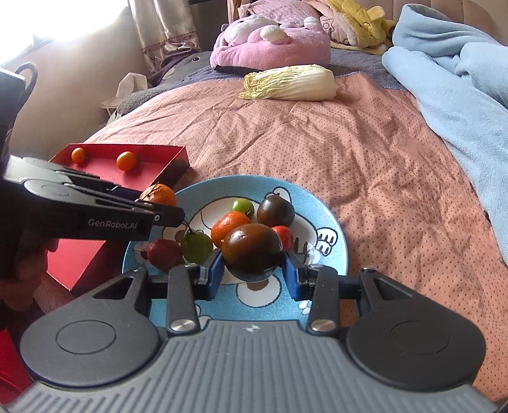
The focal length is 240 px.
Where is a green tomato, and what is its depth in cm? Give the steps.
Position in the image: (242, 205)
Edges: (234, 202), (254, 211)
Apparent size = sqrt((254 - 234)**2 + (211 - 202)**2) = 22 px
True size ~ 2.2 cm
Depth = focal length * true size / apparent size = 240 * 2.2 / 22 = 24.0 cm
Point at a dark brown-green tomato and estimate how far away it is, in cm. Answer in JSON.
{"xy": [251, 248], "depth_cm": 12.5}
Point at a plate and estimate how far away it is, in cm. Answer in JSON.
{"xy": [318, 234], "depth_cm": 22.1}
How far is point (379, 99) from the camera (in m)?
0.386
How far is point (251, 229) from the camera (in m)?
0.132
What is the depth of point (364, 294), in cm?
7.3
